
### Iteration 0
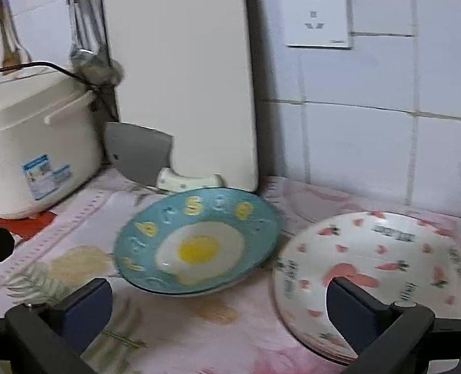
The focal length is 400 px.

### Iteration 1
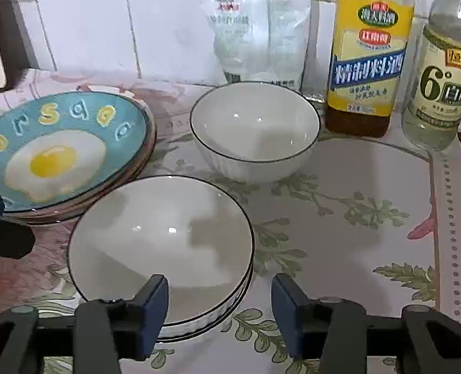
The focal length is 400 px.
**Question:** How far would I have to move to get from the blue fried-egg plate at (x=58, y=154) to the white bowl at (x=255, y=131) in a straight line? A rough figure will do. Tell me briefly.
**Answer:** About 206 mm, straight-line.

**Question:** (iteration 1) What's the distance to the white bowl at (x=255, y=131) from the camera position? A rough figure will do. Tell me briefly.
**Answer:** Approximately 414 mm.

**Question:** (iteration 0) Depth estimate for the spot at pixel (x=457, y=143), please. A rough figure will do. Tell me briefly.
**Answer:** Around 424 mm.

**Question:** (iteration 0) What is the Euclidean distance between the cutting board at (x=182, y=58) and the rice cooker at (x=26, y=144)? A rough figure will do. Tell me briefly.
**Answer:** Around 269 mm.

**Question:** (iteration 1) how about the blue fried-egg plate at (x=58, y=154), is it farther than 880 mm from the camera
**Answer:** No.

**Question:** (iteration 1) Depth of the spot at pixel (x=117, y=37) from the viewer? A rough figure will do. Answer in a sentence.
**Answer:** Its depth is about 498 mm.

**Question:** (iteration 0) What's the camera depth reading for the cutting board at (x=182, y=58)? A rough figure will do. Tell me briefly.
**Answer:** Close to 539 mm.

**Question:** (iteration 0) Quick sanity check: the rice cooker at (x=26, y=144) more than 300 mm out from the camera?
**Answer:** Yes.

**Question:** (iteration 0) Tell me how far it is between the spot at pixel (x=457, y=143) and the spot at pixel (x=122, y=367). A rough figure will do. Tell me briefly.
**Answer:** About 441 mm apart.

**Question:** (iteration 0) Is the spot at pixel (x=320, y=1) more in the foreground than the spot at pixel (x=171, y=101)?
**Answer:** Yes.

